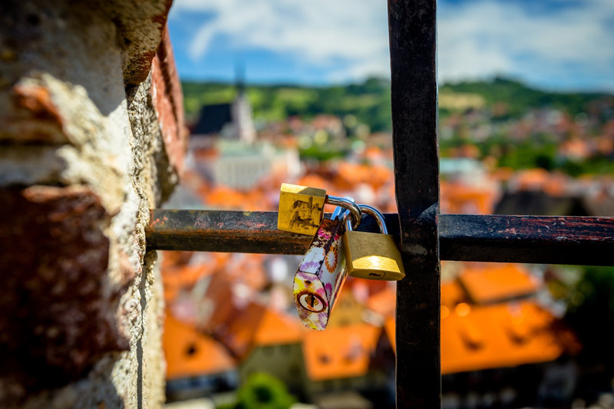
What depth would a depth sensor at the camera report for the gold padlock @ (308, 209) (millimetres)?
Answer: Roughly 317 millimeters.
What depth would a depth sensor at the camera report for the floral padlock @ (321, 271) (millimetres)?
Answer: Roughly 297 millimeters.
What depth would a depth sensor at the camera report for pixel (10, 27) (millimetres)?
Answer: Roughly 228 millimeters.
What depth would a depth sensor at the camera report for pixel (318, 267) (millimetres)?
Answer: Roughly 296 millimeters.
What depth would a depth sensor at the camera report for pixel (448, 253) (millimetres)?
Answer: Roughly 318 millimeters.
